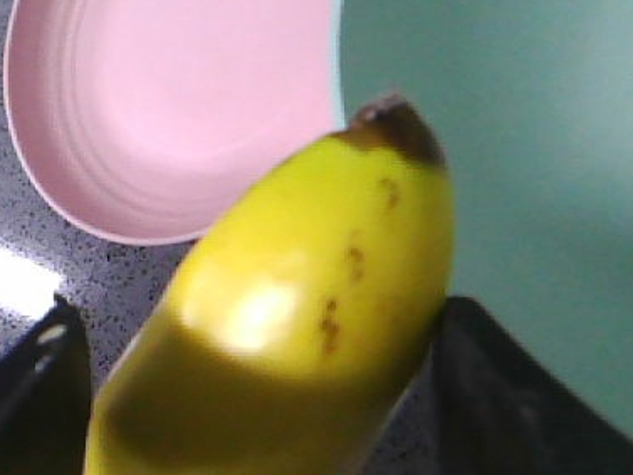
Fingertips to the pink plate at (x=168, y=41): how far (cm)? Just the number.
Answer: 25.0
From fingertips to the banana at (x=242, y=410), what's the distance (cm)? Just the number.
Answer: 1.5
